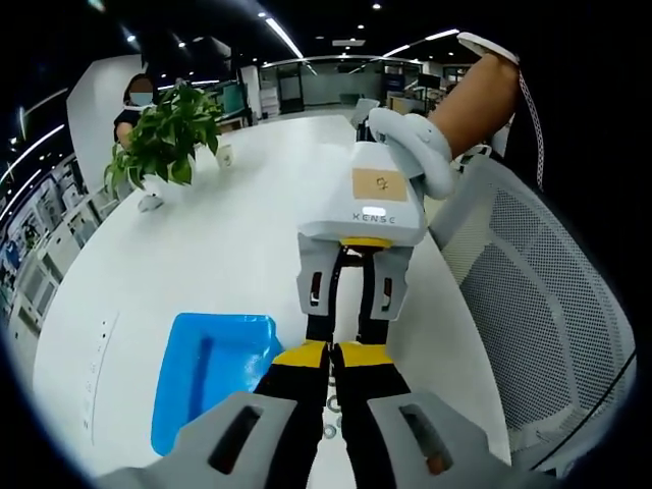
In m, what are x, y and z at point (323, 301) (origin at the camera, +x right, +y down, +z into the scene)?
(-0.005, 0.043, 0.159)

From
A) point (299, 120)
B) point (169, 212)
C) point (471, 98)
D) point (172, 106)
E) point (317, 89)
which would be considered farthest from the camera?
point (317, 89)

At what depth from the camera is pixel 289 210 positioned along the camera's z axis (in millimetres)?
419

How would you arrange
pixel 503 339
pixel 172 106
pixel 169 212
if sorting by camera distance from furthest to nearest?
1. pixel 169 212
2. pixel 172 106
3. pixel 503 339

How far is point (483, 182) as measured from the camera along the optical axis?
0.255 meters

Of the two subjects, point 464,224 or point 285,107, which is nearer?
point 464,224

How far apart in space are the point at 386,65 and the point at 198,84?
4.924m

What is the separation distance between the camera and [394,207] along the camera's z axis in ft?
0.299

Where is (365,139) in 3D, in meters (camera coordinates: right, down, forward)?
(0.023, -0.069, 0.127)

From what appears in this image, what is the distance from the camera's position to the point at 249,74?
13.713 feet

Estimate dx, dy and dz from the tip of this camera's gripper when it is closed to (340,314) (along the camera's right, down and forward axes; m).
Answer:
(0.009, 0.023, 0.128)

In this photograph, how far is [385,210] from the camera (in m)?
0.091

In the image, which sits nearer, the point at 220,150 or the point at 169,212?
the point at 169,212

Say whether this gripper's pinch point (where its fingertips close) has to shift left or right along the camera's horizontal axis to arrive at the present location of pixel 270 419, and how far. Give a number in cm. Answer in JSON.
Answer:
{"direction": "left", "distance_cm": 2.0}

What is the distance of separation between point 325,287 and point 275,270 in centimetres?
16.1

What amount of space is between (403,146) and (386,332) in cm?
13.4

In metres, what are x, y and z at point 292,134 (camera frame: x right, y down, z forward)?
(-0.182, -0.541, 0.950)

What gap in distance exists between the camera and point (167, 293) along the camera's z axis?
0.888 feet

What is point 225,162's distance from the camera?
635 mm

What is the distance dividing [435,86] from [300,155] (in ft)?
15.697

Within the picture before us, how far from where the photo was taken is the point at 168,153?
1.257 ft

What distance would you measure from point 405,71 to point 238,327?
6393 millimetres

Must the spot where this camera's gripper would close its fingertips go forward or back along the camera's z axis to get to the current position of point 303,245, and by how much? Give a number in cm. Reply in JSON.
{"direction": "forward", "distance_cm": 4.3}

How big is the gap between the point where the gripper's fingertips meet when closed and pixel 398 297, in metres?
0.066

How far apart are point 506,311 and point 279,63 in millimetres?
6686

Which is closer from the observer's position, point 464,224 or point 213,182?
point 464,224

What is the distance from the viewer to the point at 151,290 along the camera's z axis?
0.274 meters
